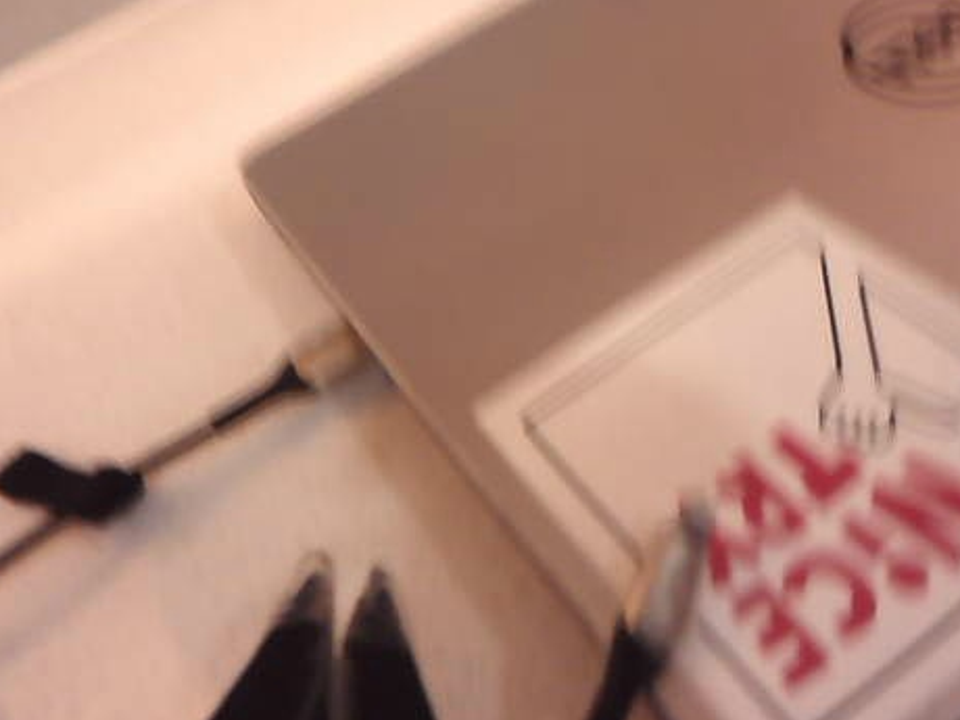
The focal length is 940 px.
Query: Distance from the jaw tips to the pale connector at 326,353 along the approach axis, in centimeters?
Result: 12.5 cm
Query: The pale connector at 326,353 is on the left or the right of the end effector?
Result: Left
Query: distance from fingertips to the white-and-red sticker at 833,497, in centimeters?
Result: 10.9 cm
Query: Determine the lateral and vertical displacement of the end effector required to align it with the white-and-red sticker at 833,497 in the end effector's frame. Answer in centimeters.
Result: 8.0 cm to the right, then 4.4 cm down
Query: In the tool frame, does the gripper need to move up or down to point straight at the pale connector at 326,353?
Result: Down
